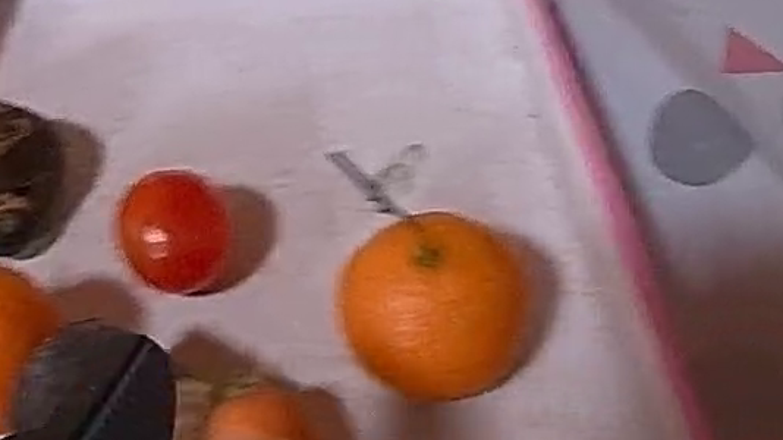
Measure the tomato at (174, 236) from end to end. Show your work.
Physical size ≈ 2.8 cm
Endpoints: (174, 170), (174, 291)
Size in pixels = 291 - 170 = 121 px
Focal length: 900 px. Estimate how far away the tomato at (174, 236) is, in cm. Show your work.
Depth = focal length * physical size / size in pixels = 900 * 2.8 / 121 = 20.8 cm
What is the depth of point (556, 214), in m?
0.232
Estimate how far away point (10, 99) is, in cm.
25.4
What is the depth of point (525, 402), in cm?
19.1
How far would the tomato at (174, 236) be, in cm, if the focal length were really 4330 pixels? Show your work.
Depth = focal length * physical size / size in pixels = 4330 * 2.8 / 121 = 100.2 cm
